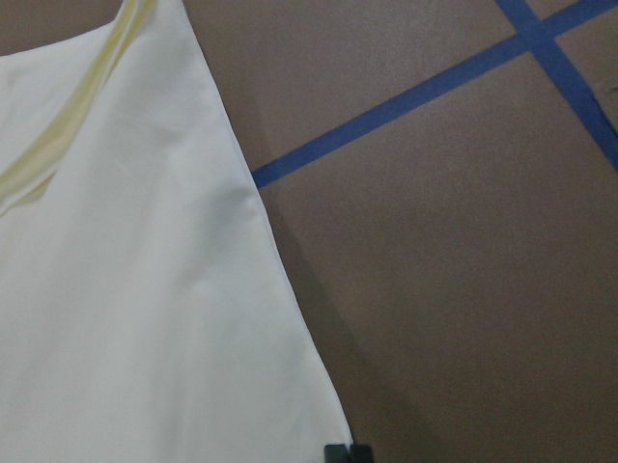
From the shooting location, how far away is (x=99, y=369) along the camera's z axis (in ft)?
0.679

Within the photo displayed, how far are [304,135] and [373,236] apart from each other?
0.061 meters

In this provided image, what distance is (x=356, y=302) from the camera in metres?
0.182

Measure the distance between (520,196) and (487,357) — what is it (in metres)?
0.063

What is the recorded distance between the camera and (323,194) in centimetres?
20.0

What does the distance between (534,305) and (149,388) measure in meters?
0.161

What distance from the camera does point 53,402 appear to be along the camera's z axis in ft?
0.698

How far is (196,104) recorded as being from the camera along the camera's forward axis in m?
0.231

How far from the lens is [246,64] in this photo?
0.768ft

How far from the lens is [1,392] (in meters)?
0.227

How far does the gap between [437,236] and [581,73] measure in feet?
0.284

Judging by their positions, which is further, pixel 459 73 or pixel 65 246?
pixel 65 246

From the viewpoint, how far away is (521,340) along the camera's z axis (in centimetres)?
15.9

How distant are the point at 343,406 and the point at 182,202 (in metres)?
0.118

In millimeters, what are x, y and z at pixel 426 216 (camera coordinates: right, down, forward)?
(47, -6, 182)

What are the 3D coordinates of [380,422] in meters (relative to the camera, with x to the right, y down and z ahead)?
(0.026, 0.072, 0.167)

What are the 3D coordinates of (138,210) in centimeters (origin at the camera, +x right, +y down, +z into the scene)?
(-8.6, -1.0, 22.3)

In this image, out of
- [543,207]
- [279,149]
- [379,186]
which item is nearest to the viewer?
[543,207]

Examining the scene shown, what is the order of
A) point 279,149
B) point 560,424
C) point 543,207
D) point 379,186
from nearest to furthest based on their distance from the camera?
point 560,424, point 543,207, point 379,186, point 279,149

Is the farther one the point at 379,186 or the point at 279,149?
the point at 279,149

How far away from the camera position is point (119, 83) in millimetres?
239

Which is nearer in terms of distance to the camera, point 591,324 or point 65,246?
point 591,324

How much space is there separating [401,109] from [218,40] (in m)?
0.114
